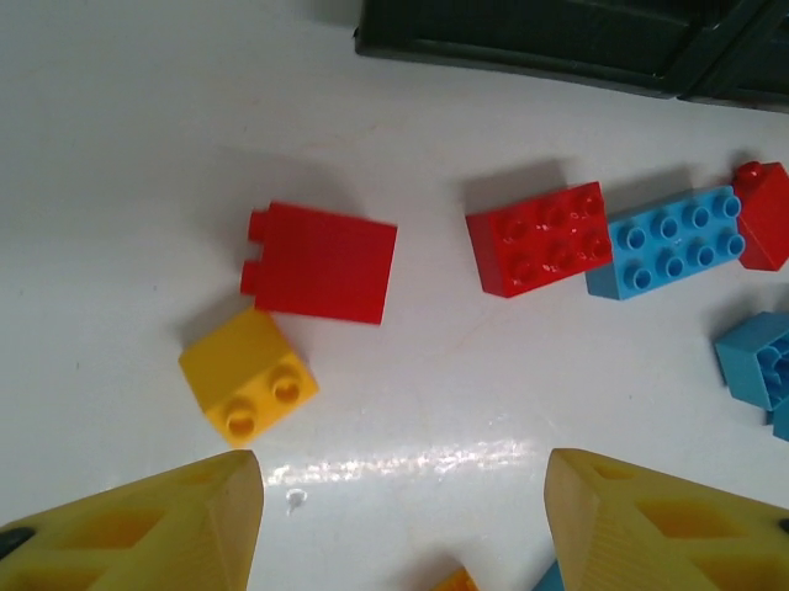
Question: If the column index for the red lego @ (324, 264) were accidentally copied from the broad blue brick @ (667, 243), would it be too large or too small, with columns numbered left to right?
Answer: too large

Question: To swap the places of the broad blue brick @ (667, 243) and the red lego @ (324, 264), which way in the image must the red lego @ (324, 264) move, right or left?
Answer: right

